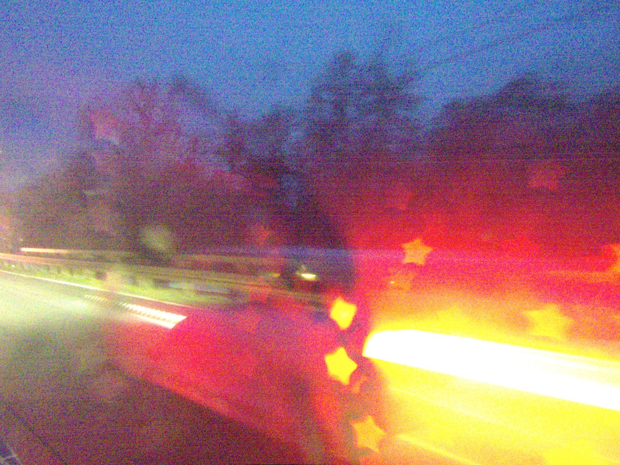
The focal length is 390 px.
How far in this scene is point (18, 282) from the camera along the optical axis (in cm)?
1346

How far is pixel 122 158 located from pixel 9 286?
4736 cm

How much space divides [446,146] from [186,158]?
153 feet

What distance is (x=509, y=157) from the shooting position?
20.7m

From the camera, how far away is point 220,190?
168 ft

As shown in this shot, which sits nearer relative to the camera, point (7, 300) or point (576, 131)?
point (7, 300)

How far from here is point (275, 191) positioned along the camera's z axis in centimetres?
4989

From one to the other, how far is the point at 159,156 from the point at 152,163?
172 cm

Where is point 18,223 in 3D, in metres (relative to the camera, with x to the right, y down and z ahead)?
(-27.91, -0.86, 35.26)

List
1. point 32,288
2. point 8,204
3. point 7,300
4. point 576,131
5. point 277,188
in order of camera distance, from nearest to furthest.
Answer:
point 7,300, point 32,288, point 576,131, point 8,204, point 277,188

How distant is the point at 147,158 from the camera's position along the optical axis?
6513cm

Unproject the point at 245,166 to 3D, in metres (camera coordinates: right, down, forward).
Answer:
(-9.68, -9.49, 56.73)

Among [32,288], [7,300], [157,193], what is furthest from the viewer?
[157,193]

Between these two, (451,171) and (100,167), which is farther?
(100,167)

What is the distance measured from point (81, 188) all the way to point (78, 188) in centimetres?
213

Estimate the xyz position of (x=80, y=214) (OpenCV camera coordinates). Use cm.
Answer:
(-4141, -312, 6709)

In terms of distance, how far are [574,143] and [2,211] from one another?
142ft

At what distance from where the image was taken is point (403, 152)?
23814 millimetres

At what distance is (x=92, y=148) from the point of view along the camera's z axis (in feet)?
187

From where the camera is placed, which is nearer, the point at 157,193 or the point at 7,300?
the point at 7,300

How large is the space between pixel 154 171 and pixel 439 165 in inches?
1870

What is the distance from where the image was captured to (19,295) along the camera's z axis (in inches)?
402

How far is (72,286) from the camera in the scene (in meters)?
12.0
